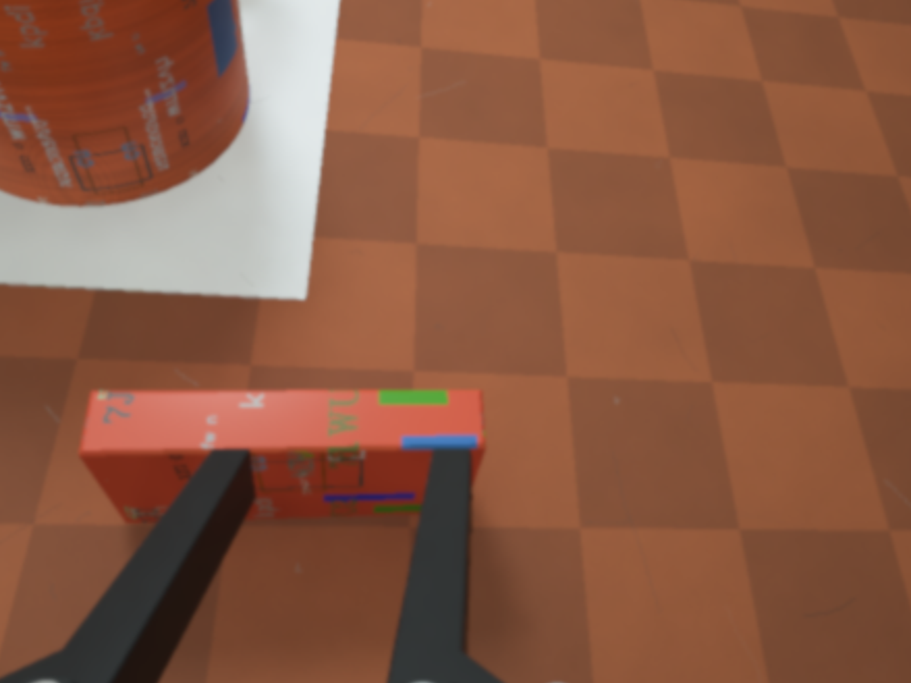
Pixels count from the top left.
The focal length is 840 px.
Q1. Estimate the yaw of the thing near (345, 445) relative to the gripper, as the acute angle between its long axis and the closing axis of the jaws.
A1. 5°

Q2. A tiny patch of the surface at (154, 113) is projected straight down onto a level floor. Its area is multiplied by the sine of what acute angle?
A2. 0°

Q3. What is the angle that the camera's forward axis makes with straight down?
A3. 30°

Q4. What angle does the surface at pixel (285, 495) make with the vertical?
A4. 0°

